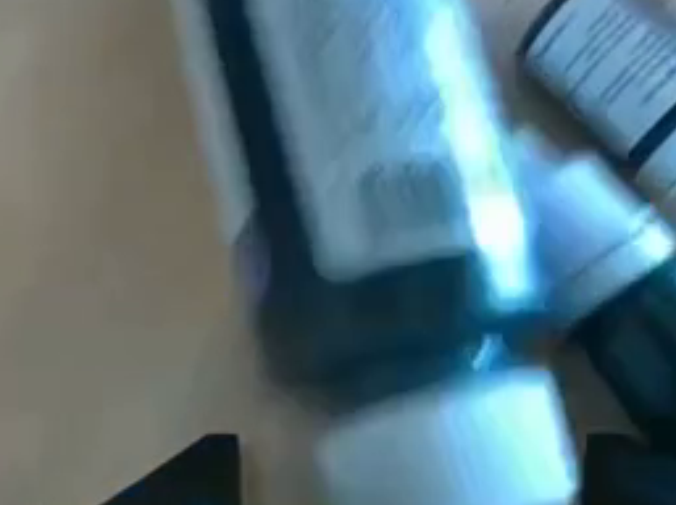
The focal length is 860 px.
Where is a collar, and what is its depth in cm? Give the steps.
Location: (435, 445)
Opposite edges: (327, 500), (565, 434)
Size in pixels = sqrt((565 - 327)^2 + (500 - 434)^2) = 247 px
Physical size: about 2.4 cm
Distance = focal length * physical size / size in pixels = 860 * 2.4 / 247 = 8.4 cm
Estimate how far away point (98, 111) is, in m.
0.12
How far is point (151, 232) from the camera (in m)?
0.12
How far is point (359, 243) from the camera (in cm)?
8.1
